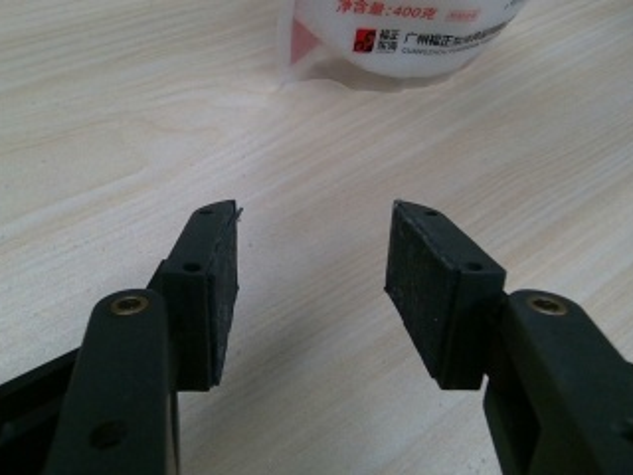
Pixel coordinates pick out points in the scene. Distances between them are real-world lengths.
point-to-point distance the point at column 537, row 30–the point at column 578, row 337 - 22.4 cm
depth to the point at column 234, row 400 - 12.3 cm
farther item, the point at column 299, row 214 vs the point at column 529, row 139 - the point at column 529, row 139
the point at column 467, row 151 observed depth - 18.5 cm
